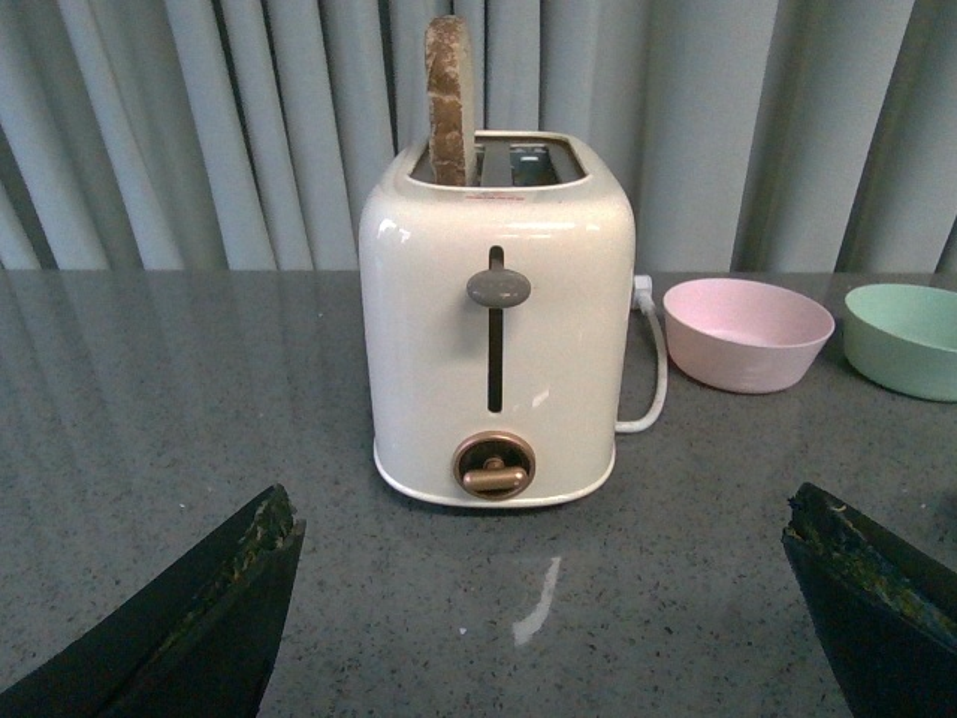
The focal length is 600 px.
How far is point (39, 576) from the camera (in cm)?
27.7
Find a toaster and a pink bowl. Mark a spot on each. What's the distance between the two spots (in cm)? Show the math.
Toaster: at (497, 280), depth ≈ 22.0 cm
Pink bowl: at (775, 329), depth ≈ 46.8 cm
Offset across the image ≈ 22.8 cm
Depth offset = 46.8 - 22.0 = 24.8 cm
Straight-line distance = √(offset across the image² + depth offset²) = √(22.8² + 24.8²) = 33.7 cm
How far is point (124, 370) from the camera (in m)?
0.447
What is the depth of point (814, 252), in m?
0.610
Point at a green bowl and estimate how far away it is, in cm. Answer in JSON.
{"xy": [921, 365], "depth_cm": 39.5}
